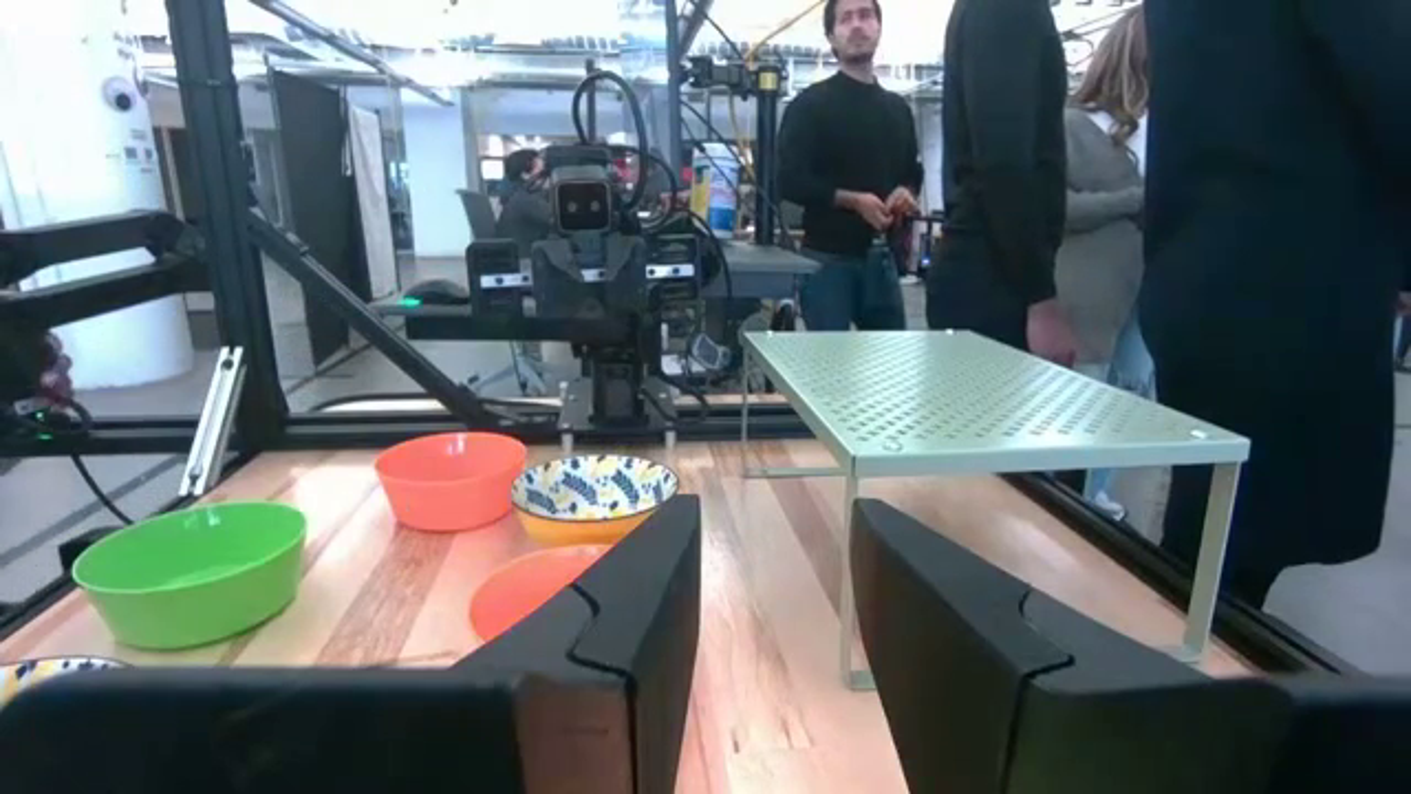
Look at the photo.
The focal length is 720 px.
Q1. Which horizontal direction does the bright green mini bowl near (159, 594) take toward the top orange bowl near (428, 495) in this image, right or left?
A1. right

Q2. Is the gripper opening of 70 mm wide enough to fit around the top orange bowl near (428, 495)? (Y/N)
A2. N

